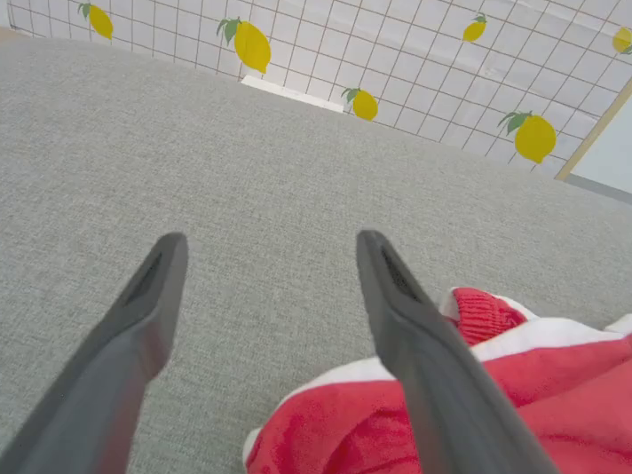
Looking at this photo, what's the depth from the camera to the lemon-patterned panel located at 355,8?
~76.9 cm.
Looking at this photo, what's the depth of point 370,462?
~14.5 cm.
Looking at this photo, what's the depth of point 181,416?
~16.5 cm.
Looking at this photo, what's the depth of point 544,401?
~18.3 cm.
